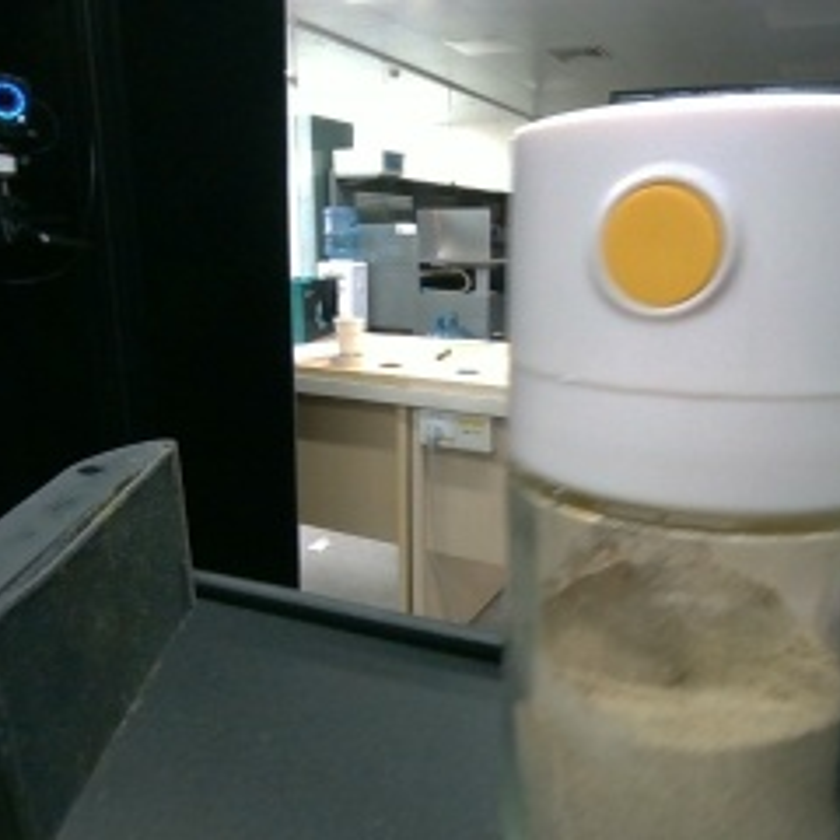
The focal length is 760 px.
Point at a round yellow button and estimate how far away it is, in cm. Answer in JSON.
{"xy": [663, 222], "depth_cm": 9.9}
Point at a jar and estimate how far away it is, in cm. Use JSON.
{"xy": [729, 218], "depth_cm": 9.7}
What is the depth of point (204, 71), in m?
1.308
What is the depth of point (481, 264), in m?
4.746
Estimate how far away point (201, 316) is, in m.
1.403
